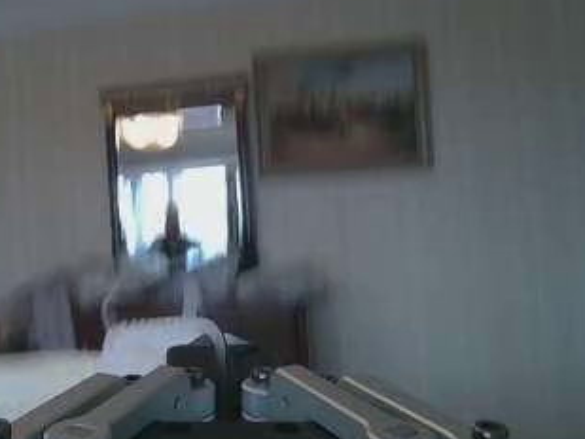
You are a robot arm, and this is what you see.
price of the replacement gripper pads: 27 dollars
> What's the camera depth reading for the surface at 406,214? Give it in cm. Number only.
354
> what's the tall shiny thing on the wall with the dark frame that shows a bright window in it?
it's a mirror.
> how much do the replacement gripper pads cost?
the replacement gripper pads cost 27 dollars.
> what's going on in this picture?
it's a blurry view from behind a gripper of a room with pale walls, where a mirror and a picture hang above some cluttered dark furniture.
> Depth estimate for the surface at 254,178, please. Give it in cm. Number only.
358
> How far is it from the framed painting @ 341,108 over to the surface at 254,178? Give it in cm. Number only.
53
> Please report the distance between the lens and the framed painting @ 341,108. Give it in cm. Number only.
356
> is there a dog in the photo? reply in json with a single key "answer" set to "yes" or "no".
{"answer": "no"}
